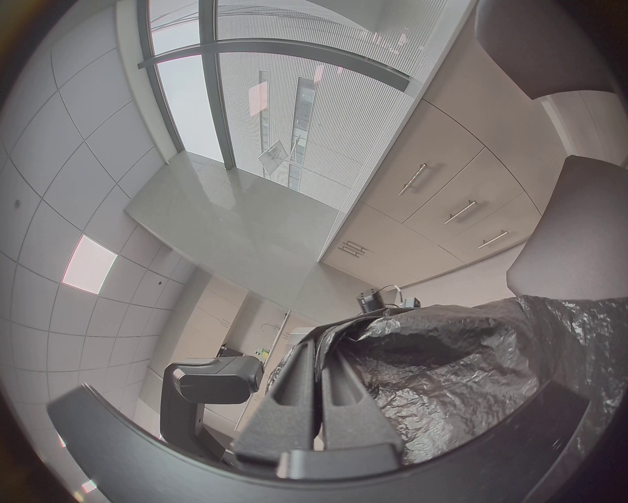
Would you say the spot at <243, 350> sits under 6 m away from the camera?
Yes

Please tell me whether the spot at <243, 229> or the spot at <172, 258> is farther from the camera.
spot at <172, 258>

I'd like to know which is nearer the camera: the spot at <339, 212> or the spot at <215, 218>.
spot at <215, 218>

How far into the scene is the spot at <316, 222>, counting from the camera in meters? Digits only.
1.50

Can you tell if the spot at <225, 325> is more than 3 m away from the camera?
No

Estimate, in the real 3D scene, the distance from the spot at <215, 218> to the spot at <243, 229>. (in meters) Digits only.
0.28

